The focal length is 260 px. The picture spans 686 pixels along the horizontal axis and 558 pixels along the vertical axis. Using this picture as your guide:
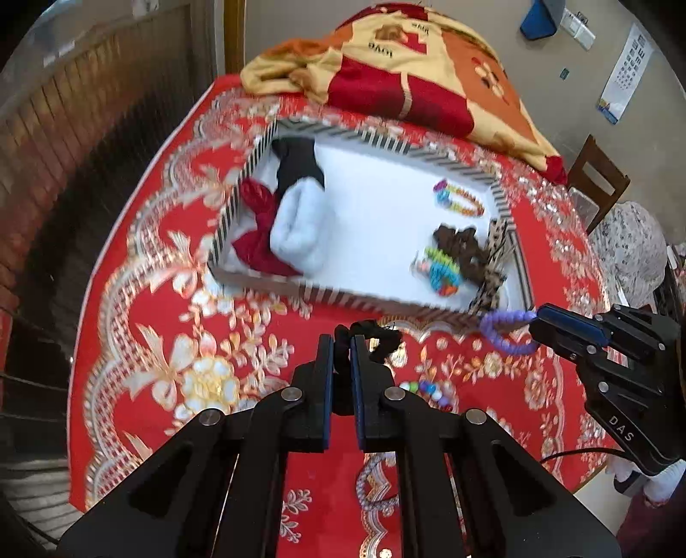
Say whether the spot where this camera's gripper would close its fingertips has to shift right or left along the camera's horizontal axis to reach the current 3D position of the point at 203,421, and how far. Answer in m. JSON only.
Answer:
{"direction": "left", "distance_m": 0.038}

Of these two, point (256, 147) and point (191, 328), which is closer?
point (191, 328)

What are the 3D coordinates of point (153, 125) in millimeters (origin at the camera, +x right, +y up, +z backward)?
(-369, 309, -358)

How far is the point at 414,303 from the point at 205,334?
177 millimetres

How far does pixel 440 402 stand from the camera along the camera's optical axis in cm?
21.0

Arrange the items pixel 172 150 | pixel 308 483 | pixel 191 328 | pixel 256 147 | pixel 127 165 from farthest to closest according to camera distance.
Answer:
1. pixel 127 165
2. pixel 172 150
3. pixel 256 147
4. pixel 191 328
5. pixel 308 483

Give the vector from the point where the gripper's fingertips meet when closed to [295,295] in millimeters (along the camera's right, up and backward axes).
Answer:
(-37, 23, -91)

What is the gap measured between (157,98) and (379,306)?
1.837 feet

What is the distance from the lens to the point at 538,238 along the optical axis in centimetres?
34.9

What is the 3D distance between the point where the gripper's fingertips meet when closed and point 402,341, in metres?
0.120

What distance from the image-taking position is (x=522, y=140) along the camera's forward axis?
421 millimetres

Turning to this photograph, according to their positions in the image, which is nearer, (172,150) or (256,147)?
(256,147)

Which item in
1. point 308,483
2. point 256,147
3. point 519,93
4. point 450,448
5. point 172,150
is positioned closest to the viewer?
point 450,448

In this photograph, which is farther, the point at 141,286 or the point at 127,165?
the point at 127,165

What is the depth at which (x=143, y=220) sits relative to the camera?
23.5cm

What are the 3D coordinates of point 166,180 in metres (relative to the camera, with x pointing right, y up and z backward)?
(-0.217, 0.126, -0.264)

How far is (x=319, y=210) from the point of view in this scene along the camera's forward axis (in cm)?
22.0

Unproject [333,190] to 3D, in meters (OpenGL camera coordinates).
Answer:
(-0.007, 0.105, -0.293)

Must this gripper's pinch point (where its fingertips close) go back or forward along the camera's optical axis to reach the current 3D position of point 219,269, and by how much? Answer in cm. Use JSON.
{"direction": "forward", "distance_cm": 6.3}

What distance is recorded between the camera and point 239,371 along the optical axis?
7.74 inches

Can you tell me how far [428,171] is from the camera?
341 mm

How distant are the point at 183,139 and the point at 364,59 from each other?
354 millimetres

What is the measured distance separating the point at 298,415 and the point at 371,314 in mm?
173

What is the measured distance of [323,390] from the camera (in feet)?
0.255

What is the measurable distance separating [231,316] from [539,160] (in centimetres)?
68.9

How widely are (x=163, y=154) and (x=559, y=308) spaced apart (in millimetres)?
470

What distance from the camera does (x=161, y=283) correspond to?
0.697ft
